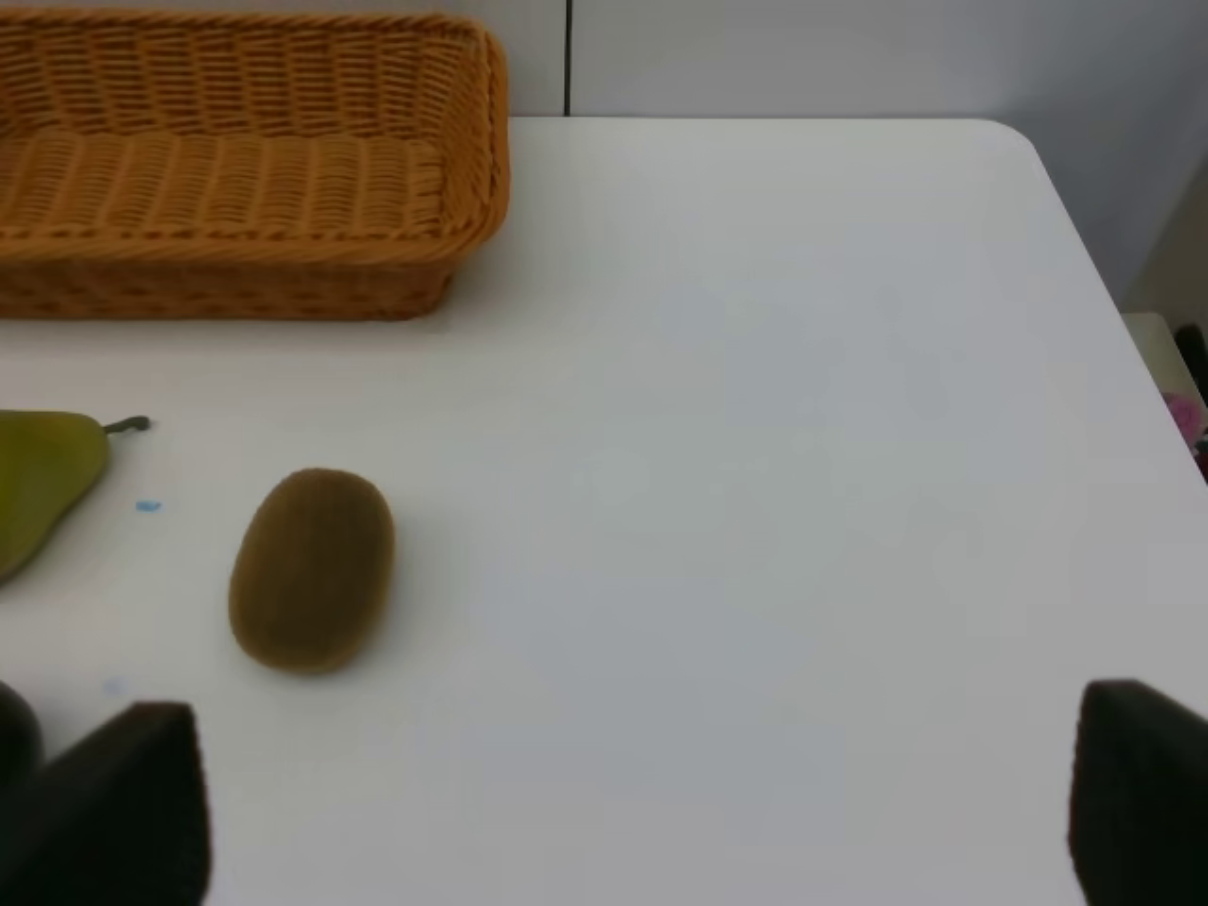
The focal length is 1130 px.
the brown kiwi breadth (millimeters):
56
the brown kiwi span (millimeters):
78
